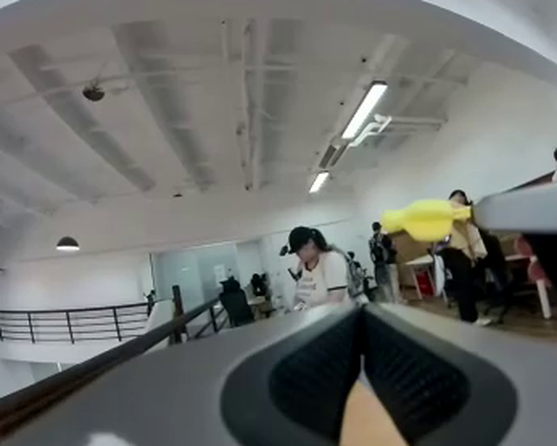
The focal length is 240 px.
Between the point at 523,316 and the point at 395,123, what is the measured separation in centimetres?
301.2

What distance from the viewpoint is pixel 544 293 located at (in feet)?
4.834

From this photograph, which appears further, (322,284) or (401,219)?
(322,284)

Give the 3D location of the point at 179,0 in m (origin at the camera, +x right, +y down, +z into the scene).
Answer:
(-0.408, -0.741, 0.665)

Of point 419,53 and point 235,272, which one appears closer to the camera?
point 419,53

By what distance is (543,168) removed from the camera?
1535 millimetres

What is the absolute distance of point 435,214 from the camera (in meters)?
0.151

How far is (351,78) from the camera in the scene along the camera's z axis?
2.727 m

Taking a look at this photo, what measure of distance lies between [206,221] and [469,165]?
5.585 meters

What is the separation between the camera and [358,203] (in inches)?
241.15

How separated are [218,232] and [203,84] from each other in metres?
3.777

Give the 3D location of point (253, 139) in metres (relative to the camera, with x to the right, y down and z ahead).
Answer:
(-0.446, -1.345, 3.923)

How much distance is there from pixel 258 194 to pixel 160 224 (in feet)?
8.074

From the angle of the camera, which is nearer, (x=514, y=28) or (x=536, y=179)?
(x=514, y=28)

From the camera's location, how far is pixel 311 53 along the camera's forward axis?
2.374 metres

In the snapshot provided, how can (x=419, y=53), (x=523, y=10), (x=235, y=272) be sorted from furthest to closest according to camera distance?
(x=235, y=272), (x=419, y=53), (x=523, y=10)

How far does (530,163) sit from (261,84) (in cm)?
333.8

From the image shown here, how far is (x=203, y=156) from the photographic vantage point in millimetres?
4709

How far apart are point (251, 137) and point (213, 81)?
121.1cm

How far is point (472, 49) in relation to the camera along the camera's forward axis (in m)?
0.861

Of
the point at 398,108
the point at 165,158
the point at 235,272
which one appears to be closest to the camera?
the point at 398,108

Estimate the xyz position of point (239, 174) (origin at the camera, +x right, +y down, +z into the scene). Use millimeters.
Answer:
(-913, -1072, 5612)

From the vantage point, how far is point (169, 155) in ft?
14.738
